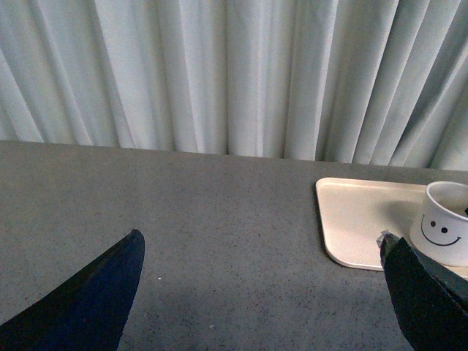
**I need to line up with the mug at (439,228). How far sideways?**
right 26.4 cm

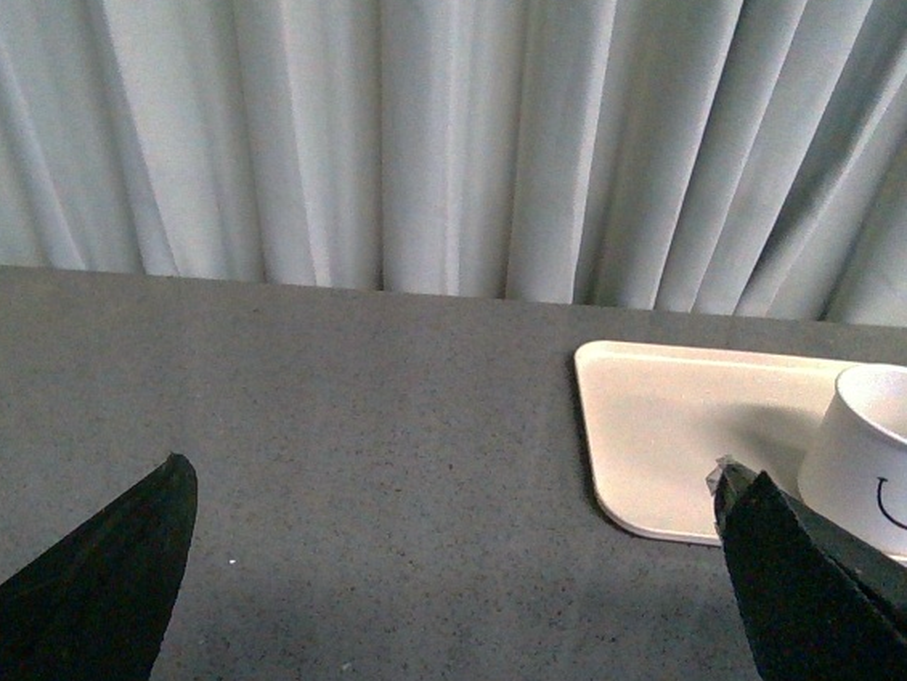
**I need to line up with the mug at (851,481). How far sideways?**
right 26.8 cm

